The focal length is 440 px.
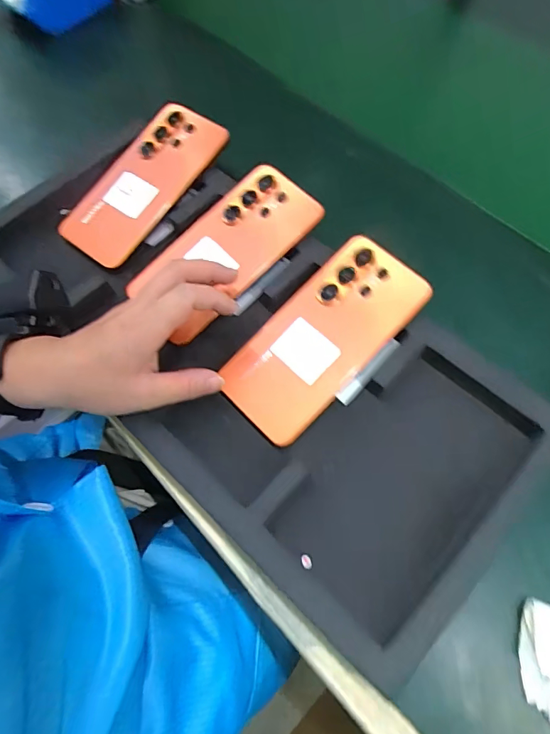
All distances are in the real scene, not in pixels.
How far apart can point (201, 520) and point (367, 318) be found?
0.630 ft

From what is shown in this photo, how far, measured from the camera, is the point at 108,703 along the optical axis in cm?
27.1

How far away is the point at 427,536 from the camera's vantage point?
31.0cm

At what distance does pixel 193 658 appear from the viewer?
389 millimetres

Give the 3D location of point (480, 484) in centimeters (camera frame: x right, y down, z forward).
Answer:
(14.8, 8.5, 31.9)

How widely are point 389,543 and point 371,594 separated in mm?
37

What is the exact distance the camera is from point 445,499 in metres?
0.321

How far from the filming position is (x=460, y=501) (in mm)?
317

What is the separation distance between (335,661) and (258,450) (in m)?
0.145

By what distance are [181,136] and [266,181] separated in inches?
3.93

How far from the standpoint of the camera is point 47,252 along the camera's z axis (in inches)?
15.67

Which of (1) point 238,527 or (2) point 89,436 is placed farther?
(2) point 89,436

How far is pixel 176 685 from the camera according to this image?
1.208 ft

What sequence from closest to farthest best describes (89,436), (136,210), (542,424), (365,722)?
(365,722) < (542,424) < (136,210) < (89,436)

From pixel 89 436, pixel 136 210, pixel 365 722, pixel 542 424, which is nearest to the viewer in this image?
pixel 365 722

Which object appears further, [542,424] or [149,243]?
[149,243]

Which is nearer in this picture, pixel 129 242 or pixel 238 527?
pixel 238 527

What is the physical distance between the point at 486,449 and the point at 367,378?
10.1 cm

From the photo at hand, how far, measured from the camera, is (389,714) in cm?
27.3

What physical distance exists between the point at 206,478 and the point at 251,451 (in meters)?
0.044

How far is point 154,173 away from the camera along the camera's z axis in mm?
414

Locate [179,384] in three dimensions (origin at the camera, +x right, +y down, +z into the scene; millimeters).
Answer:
(-65, 12, 302)

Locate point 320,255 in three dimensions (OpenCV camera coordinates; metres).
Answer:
(0.038, -0.093, 0.371)
